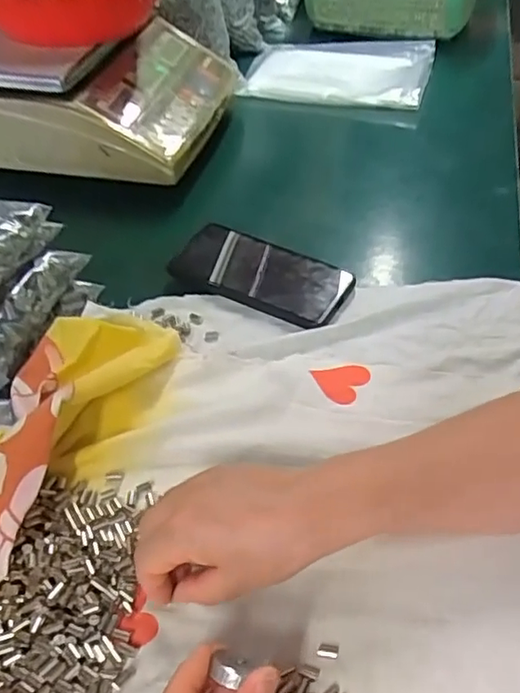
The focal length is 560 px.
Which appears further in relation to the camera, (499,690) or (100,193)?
(100,193)

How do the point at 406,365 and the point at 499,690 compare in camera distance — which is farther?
the point at 406,365

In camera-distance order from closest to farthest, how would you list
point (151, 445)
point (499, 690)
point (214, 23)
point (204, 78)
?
point (499, 690) → point (151, 445) → point (204, 78) → point (214, 23)

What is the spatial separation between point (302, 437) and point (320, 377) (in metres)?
0.061

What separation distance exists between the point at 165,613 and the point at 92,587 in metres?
0.046

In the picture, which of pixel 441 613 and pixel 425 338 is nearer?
pixel 441 613

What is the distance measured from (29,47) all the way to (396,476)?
0.617 metres

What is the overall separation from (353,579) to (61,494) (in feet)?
0.678

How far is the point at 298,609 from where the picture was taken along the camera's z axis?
0.310 metres

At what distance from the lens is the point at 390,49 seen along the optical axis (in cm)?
89.8

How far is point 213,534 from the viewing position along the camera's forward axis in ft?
0.919

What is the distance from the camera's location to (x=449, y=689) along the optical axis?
0.265 metres

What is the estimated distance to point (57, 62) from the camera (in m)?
0.692

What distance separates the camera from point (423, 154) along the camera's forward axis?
0.709 metres

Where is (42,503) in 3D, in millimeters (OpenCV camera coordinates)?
(-142, 108, 382)

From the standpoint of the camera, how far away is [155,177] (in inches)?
25.81

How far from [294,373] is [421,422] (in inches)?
4.22

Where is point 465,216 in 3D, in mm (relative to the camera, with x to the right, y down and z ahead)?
(225, -133, 618)

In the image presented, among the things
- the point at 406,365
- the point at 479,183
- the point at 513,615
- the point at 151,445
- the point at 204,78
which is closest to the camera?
the point at 513,615

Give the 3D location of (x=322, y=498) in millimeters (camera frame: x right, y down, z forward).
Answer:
(34, 83, 287)

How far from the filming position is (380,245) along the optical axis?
22.69 inches

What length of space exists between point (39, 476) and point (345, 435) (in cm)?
20.3

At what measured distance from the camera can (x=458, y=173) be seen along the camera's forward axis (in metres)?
0.687
